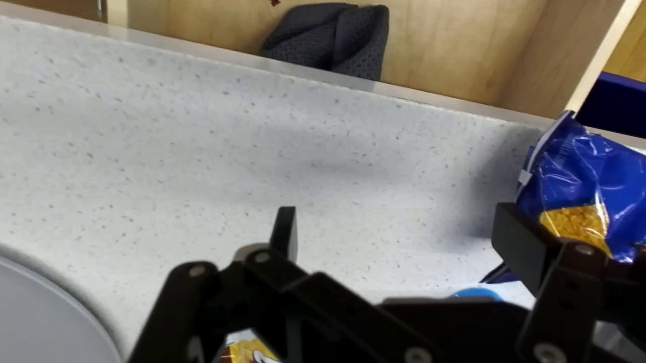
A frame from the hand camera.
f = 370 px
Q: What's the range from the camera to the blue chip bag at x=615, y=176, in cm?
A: The depth is 21.8 cm.
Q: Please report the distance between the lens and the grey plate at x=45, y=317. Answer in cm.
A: 28.9 cm or so.
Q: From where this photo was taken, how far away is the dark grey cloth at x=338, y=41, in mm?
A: It's 320 mm away.
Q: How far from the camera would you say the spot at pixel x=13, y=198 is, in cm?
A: It's roughly 24.2 cm from the lens.
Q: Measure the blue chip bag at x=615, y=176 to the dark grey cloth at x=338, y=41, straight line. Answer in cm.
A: Around 22.4 cm, point to point.
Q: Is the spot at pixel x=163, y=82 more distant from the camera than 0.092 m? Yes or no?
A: Yes
